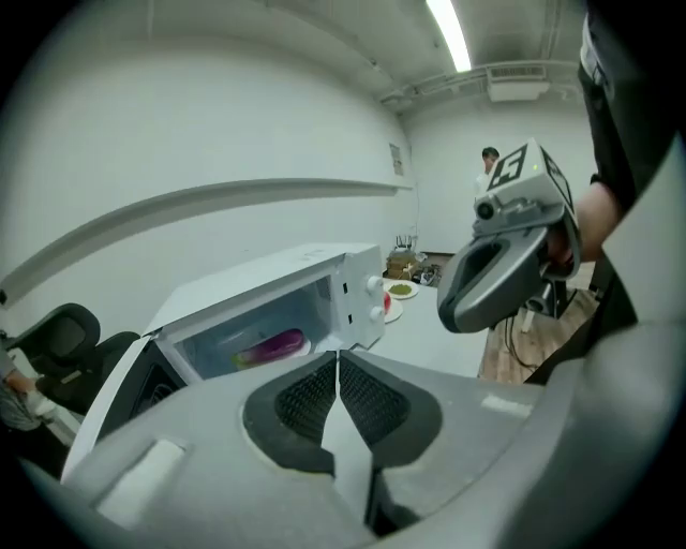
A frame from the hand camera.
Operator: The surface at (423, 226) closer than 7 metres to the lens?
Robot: Yes.
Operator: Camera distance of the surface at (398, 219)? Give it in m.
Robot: Its depth is about 2.840 metres.
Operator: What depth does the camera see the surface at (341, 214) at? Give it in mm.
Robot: Looks like 1830 millimetres.
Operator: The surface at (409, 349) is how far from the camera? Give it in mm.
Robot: It's about 371 millimetres away.
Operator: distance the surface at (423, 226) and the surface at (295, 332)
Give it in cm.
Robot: About 365.0 centimetres apart.
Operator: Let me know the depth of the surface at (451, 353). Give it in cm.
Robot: I'd say 32.3 centimetres.
